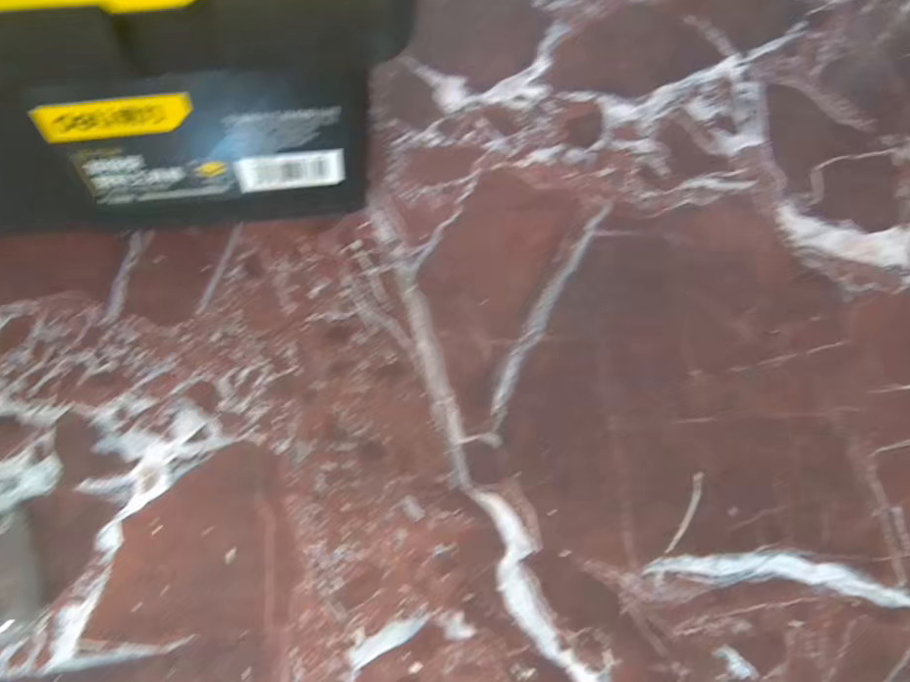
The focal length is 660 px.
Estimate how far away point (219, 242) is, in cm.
31.4
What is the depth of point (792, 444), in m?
0.280
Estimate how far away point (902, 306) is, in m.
0.299
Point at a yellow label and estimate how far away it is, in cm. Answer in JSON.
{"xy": [140, 114], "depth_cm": 24.1}
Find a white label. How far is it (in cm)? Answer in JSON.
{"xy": [292, 171], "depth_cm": 27.7}
